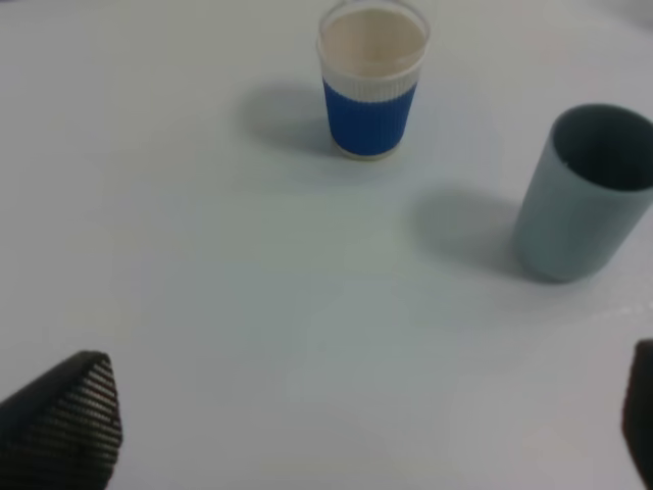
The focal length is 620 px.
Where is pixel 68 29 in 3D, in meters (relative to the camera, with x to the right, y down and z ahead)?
(-0.248, -0.205, 0.605)

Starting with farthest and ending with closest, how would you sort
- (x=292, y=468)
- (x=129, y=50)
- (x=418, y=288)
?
(x=129, y=50) > (x=418, y=288) > (x=292, y=468)

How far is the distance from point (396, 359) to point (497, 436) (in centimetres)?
7.1

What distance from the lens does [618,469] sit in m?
0.340

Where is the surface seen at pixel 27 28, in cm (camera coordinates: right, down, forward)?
(-28.8, -20.6, 60.4)

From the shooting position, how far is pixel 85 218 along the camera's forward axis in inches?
18.04

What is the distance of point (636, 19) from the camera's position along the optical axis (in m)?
0.607

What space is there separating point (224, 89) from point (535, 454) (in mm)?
377

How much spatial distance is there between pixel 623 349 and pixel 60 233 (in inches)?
15.22

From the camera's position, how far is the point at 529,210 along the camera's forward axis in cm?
40.4

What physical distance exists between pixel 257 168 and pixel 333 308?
0.135m

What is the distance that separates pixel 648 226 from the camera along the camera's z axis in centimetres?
45.0

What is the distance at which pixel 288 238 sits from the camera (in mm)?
440

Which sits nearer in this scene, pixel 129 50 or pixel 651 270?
pixel 651 270

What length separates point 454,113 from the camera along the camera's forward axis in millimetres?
515

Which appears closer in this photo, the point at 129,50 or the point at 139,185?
the point at 139,185

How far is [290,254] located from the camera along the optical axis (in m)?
0.432

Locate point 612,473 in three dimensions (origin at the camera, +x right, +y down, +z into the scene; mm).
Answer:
(155, 125, 338)

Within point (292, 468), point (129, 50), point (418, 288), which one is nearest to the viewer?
point (292, 468)

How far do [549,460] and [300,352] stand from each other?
0.153 metres

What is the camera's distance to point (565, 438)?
13.83 inches

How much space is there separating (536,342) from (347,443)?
13.6 centimetres

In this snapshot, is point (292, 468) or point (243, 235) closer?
point (292, 468)
